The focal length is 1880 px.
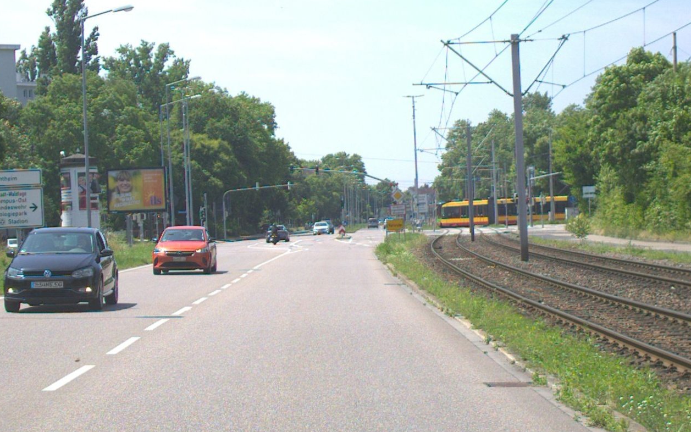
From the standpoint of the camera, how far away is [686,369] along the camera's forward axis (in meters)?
18.5

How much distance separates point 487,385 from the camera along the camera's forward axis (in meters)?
17.7

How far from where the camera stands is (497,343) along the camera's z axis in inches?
929

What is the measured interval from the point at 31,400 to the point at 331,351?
6421mm

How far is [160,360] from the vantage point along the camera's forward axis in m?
20.6

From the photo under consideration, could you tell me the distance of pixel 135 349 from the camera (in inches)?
882

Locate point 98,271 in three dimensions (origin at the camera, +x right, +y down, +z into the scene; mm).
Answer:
(-4314, 965, 32785)

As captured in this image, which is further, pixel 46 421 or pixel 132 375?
pixel 132 375

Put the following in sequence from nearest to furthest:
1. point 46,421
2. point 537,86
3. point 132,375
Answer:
point 46,421, point 132,375, point 537,86

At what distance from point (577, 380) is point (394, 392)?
1.73m

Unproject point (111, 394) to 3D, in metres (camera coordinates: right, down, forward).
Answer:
(-2.09, 1.59, 16.82)

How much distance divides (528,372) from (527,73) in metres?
43.1

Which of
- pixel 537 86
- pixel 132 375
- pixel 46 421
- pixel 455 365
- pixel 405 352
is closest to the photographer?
pixel 46 421

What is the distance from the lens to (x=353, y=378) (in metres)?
18.3

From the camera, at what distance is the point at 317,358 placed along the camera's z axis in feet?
69.3

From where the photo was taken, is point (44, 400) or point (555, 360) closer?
point (44, 400)

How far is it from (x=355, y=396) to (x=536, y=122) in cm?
4577

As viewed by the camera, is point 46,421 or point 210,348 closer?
point 46,421

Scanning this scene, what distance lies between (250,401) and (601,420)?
3.21m

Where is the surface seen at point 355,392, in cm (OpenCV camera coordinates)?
(9, 158, 1698)

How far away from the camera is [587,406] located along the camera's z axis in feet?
49.9

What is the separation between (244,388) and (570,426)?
414 centimetres

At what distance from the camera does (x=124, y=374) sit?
18.9 metres
